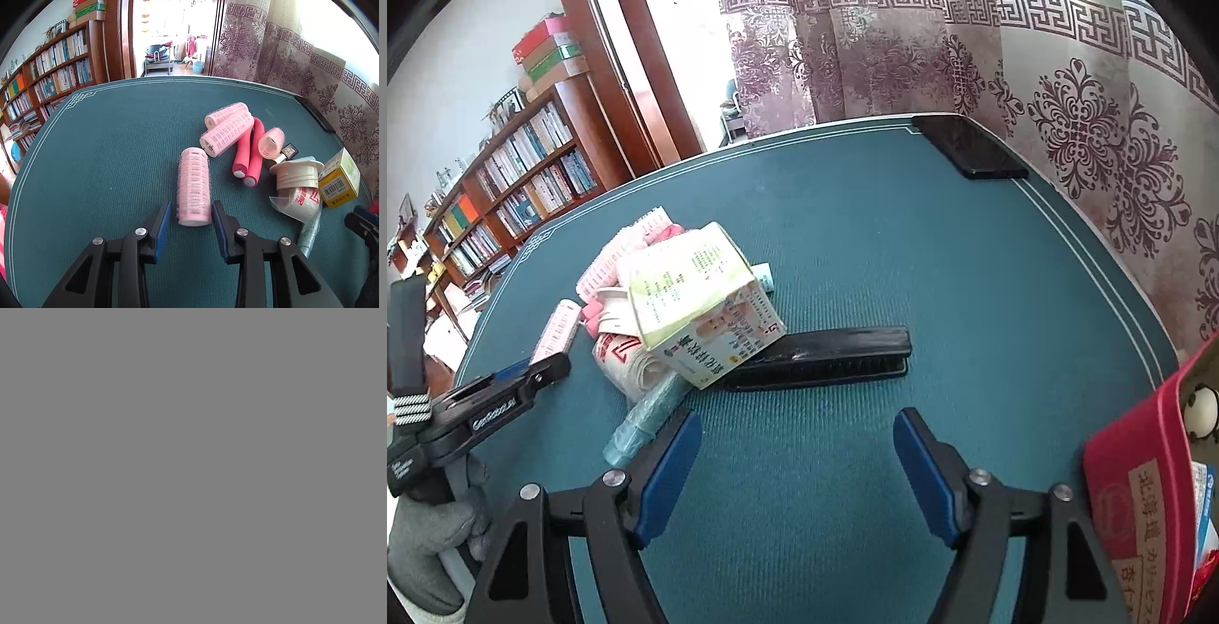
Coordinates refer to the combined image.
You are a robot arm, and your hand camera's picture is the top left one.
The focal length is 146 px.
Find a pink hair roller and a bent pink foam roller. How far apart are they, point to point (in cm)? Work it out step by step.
Pink hair roller: at (194, 187), depth ≈ 11.7 cm
Bent pink foam roller: at (246, 154), depth ≈ 14.7 cm
Gap across the image ≈ 6.4 cm
Depth gap = 14.7 - 11.7 = 3.0 cm
Distance = sqrt(gap across the image^2 + depth gap^2) = sqrt(6.4^2 + 3.0^2) = 7.1 cm
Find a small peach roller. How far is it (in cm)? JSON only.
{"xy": [271, 142], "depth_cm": 14.5}
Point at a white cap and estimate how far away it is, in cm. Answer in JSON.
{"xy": [297, 176], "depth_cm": 11.1}
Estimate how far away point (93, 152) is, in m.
0.16
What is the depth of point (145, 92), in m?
0.26
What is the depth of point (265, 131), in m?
0.21
